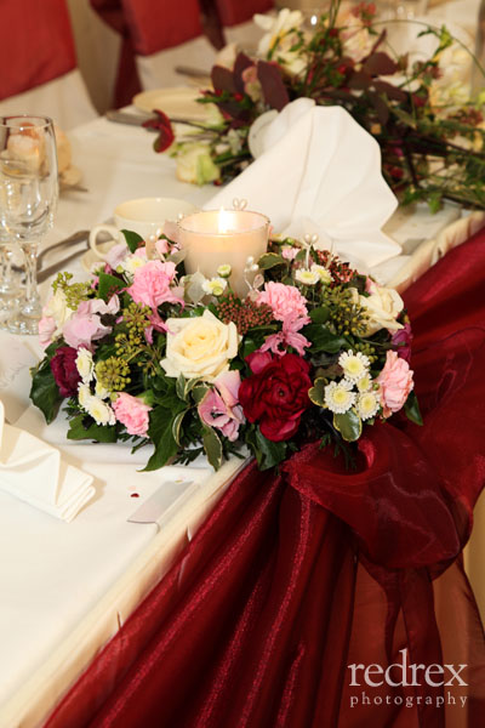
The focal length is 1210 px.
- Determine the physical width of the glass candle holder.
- About 7.7 centimeters.
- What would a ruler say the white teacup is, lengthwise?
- About 11.3 centimeters.
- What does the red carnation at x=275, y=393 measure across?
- About 6.8 centimeters.
